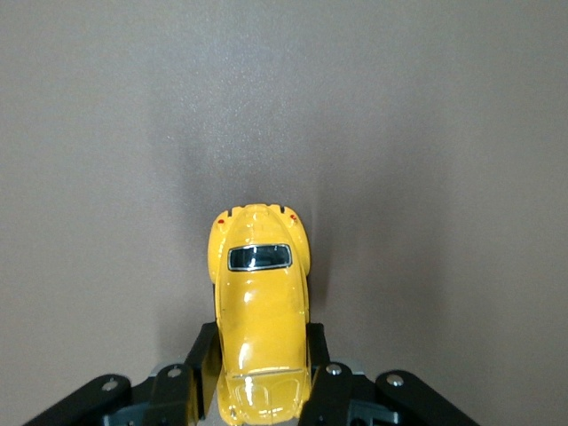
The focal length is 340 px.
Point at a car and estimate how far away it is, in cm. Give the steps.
Location: (259, 248)
Edge pixels: (216, 315), (308, 312)
Apparent size = √((308 - 216)² + (315 - 312)²) = 92 px
True size ≈ 4.0 cm
Depth = focal length × true size / apparent size = 340 × 4.0 / 92 = 14.8 cm
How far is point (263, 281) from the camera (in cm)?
14.8
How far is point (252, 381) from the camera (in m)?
0.15
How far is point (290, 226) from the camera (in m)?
0.16
